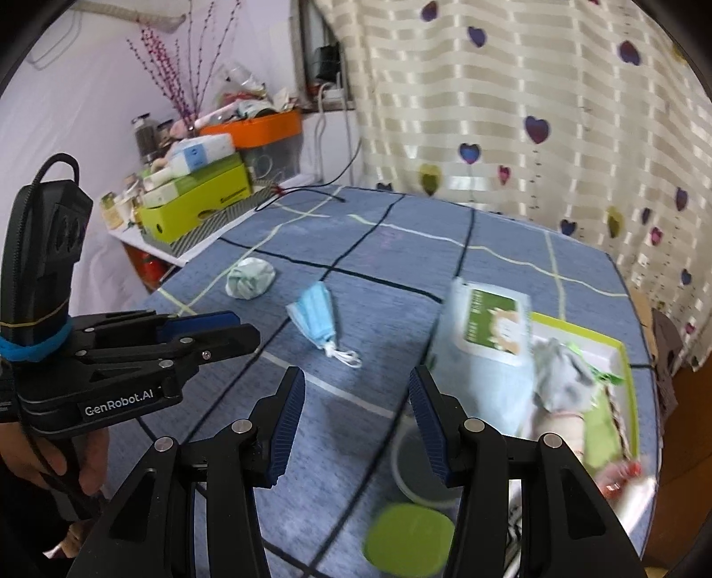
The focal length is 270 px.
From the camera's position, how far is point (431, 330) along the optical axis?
0.299 metres

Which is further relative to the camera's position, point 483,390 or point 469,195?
point 469,195

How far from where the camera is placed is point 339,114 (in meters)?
0.630

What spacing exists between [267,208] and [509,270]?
0.508 metres

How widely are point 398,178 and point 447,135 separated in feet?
0.538

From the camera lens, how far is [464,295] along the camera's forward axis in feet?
0.825

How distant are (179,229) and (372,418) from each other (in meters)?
0.563

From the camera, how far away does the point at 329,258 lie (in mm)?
408

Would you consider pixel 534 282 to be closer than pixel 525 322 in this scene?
No

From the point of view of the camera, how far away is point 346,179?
746 millimetres

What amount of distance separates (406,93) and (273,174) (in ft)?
1.436

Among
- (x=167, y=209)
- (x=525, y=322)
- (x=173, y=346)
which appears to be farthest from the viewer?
(x=167, y=209)

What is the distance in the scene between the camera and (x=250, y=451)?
6.9cm

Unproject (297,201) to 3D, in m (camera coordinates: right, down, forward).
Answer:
(-0.134, -0.233, 0.592)

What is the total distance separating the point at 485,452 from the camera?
6.3cm

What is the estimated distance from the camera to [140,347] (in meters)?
0.101

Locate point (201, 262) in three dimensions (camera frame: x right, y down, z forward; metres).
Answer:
(-0.277, -0.071, 0.436)
